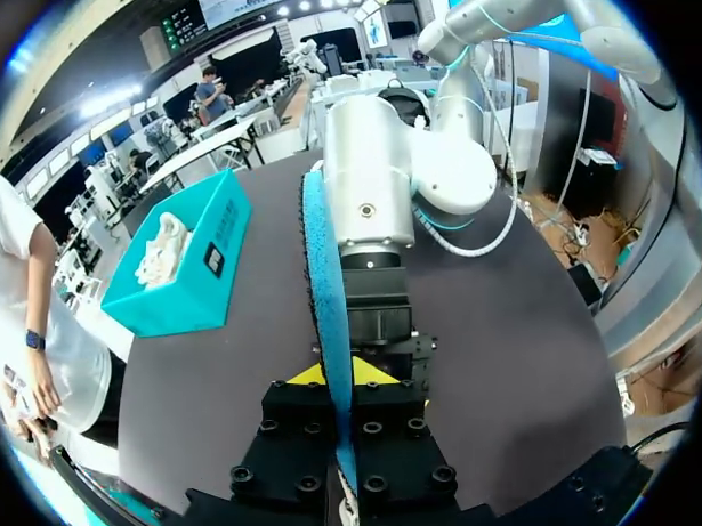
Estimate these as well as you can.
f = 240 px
### What's the distance to the spot at (364, 74) from the camera position?
148.4 centimeters.

### From the camera, how far is the spot at (541, 308)?
29.4 centimeters.

### Is the spot at (249, 247) in front of the spot at (307, 429), as seen from the camera? (Y/N)
N.

### what is distance between the spot at (240, 354) and the spot at (249, 247)
25.8 centimeters.

### Depth check: is the spot at (426, 72) in front of the spot at (159, 171) from the camera's point of view? (Y/N)
Y.

